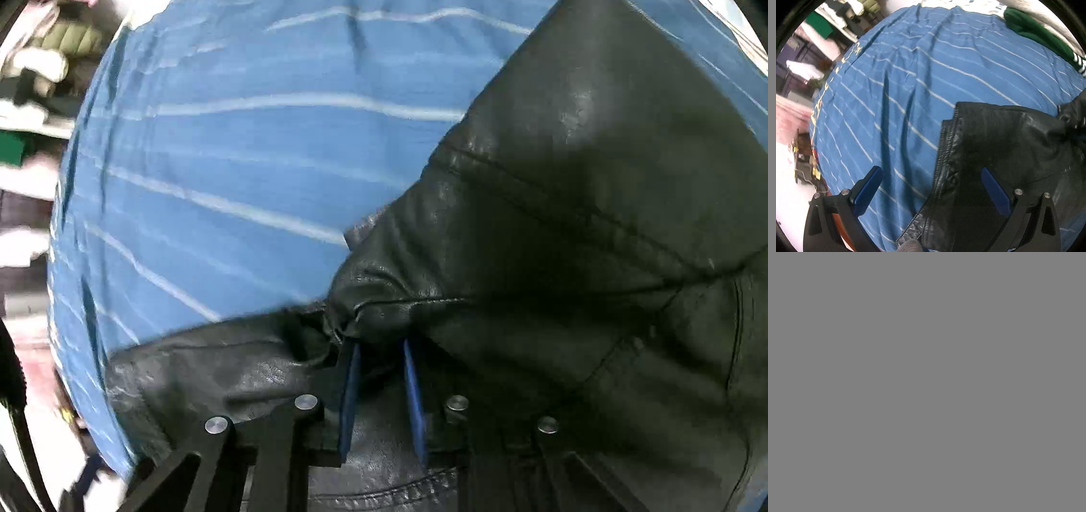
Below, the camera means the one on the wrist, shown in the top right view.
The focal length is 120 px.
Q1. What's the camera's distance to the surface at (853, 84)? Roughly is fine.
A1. It's about 27 centimeters away.

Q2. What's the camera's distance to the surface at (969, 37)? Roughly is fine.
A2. It's about 21 centimeters away.

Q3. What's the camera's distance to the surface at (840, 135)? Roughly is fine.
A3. It's about 23 centimeters away.

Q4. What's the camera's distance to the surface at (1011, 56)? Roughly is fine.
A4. It's about 18 centimeters away.

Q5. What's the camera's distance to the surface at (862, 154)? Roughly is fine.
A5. It's about 20 centimeters away.

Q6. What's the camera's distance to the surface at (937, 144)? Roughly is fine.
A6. It's about 17 centimeters away.

